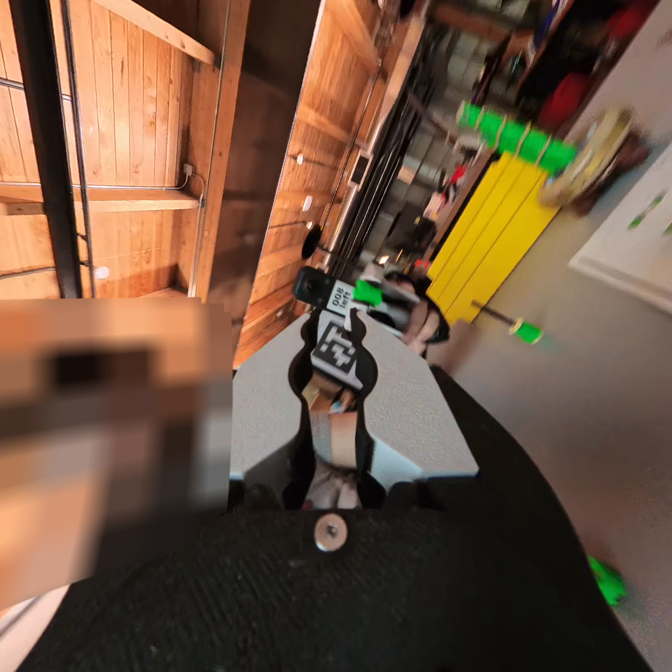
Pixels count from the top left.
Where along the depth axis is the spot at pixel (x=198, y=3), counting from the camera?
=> The spot at pixel (x=198, y=3) sits about 2378 mm away.
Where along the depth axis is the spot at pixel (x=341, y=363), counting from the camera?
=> The spot at pixel (x=341, y=363) sits about 1019 mm away.
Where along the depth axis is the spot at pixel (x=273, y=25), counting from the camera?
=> The spot at pixel (x=273, y=25) sits about 2349 mm away.
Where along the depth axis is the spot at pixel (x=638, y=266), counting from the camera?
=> The spot at pixel (x=638, y=266) sits about 215 mm away.
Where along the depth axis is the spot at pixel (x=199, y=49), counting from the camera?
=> The spot at pixel (x=199, y=49) sits about 2312 mm away.
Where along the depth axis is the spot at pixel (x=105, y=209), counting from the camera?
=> The spot at pixel (x=105, y=209) sits about 2264 mm away.
